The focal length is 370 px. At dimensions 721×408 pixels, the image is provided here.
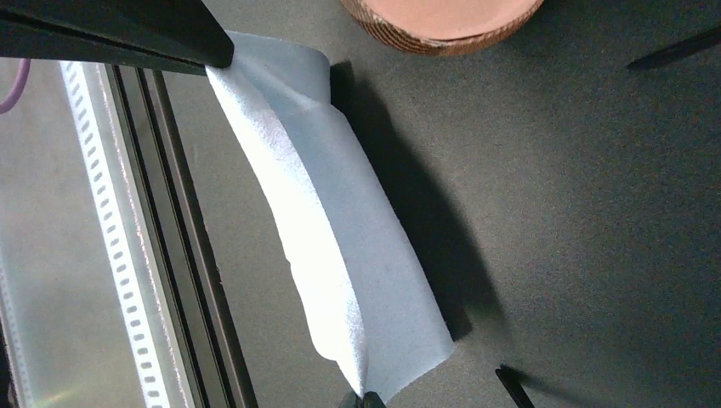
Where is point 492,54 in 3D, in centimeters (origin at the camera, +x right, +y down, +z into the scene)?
(4.5, -5.0, 12.1)

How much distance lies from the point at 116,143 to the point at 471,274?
0.884ft

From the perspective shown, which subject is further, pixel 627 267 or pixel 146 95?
pixel 146 95

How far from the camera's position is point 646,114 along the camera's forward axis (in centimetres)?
10.0

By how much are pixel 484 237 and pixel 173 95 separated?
8.00 inches

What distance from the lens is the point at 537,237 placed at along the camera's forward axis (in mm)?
119

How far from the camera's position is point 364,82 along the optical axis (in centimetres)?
14.9

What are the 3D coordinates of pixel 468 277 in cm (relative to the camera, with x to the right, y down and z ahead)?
(4.1, 2.6, 13.3)

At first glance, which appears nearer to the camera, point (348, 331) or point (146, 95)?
point (348, 331)

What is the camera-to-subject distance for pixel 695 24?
0.305ft

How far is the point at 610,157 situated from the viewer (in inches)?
4.15

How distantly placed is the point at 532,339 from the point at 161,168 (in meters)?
0.234

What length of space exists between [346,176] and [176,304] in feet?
0.631

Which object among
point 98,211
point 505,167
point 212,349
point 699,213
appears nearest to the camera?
point 699,213

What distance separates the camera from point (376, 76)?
0.478 feet

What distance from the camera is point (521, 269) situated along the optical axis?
12.2 cm

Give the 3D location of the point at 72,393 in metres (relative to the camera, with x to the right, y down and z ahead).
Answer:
(-0.298, 0.197, 0.382)

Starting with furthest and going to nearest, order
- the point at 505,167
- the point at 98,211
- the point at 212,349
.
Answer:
the point at 98,211
the point at 212,349
the point at 505,167

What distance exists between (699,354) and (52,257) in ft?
1.612

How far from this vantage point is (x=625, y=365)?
0.108 m

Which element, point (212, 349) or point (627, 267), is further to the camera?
point (212, 349)

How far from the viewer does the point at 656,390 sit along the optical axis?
0.105 metres

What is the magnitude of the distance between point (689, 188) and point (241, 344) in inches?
8.33
